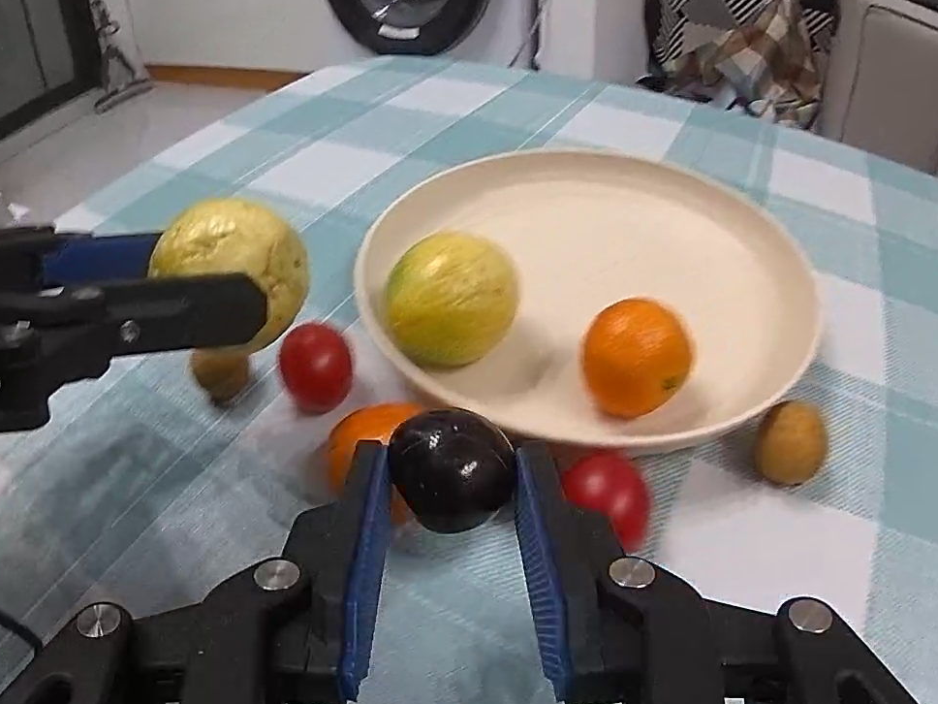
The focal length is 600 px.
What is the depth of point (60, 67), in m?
1.813
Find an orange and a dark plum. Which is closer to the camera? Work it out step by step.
Orange: at (638, 358), depth: about 18.3 cm
Dark plum: at (452, 469), depth: about 11.3 cm
Depths: 11.3 < 18.3
Closer to the camera: dark plum
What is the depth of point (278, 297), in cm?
16.5
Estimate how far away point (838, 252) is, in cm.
28.0
